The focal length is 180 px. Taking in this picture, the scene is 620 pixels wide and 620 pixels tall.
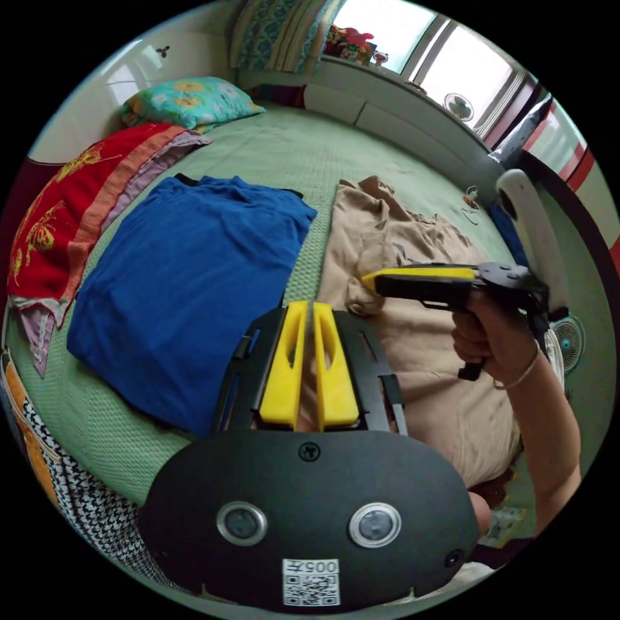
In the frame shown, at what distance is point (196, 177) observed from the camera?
0.242 metres

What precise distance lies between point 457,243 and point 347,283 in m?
0.403

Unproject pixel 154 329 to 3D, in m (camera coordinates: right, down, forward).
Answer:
(-0.145, 0.015, 0.126)

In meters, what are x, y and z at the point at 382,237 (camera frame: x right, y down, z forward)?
(0.113, -0.123, 0.267)

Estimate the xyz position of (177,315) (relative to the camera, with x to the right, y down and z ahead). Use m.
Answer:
(-0.123, 0.002, 0.137)

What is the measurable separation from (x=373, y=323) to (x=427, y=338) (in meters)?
0.098

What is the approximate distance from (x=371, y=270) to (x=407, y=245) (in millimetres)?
125

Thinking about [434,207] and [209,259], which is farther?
[434,207]

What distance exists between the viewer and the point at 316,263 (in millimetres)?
216

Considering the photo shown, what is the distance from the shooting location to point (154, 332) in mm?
125

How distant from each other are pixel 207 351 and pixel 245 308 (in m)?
0.052

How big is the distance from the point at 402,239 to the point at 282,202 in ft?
0.707

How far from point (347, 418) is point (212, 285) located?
0.160 metres

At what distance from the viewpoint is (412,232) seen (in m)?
0.297

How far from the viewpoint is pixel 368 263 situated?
9.22 inches

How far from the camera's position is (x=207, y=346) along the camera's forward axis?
13.8 cm

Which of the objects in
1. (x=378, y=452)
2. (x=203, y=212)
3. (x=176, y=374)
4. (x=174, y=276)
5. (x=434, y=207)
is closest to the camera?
(x=378, y=452)

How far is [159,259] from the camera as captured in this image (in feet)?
0.478

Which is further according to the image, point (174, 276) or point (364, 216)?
point (364, 216)

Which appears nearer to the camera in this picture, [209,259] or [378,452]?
[378,452]

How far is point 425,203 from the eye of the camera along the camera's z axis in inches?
17.04

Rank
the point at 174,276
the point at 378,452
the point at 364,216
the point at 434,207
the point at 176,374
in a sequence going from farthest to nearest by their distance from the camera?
the point at 434,207 → the point at 364,216 → the point at 174,276 → the point at 176,374 → the point at 378,452

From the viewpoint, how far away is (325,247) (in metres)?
0.231
